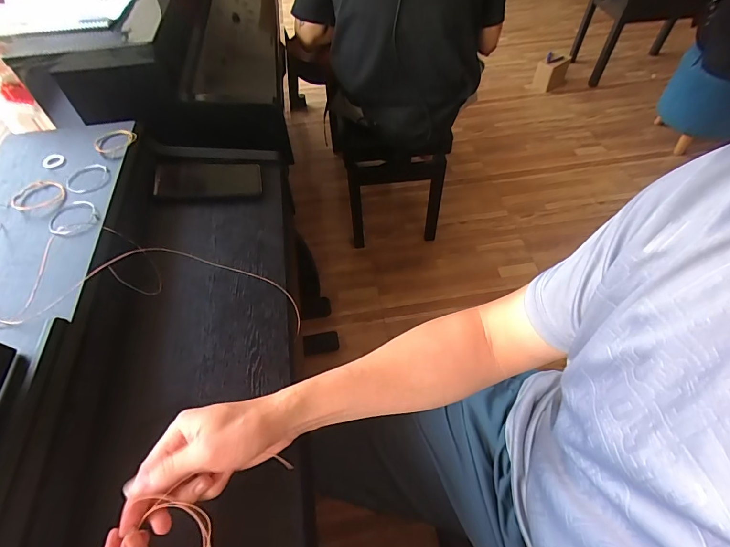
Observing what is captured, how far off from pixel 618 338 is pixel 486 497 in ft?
1.063

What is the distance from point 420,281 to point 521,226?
0.576m

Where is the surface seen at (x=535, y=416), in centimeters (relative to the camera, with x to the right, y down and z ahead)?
(22.4, 18.8, 50.4)

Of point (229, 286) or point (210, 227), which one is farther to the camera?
point (210, 227)

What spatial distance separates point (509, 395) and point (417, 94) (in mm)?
852

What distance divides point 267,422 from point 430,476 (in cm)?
33.8

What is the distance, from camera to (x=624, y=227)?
0.280 m

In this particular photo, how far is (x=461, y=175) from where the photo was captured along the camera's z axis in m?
1.960

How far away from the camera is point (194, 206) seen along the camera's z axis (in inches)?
23.34

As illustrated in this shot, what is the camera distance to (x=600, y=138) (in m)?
2.277

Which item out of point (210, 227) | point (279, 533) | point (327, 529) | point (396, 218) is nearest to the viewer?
point (279, 533)

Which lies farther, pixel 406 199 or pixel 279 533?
pixel 406 199

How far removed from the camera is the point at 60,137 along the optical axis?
59.9 centimetres

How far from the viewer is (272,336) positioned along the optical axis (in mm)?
474

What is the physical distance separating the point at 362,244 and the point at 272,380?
1.227 meters

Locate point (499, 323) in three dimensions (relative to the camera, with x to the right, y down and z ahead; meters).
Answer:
(0.137, 0.051, 0.390)

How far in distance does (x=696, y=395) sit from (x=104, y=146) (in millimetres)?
720

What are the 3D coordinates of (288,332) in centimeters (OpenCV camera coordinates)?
(-9.6, 7.4, 48.0)

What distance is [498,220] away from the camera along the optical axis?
5.750ft

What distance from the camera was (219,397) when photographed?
42.3 cm

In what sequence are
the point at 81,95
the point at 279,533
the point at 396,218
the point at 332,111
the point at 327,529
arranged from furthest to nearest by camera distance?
1. the point at 396,218
2. the point at 332,111
3. the point at 327,529
4. the point at 81,95
5. the point at 279,533

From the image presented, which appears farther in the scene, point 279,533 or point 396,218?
point 396,218

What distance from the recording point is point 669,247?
0.243 meters
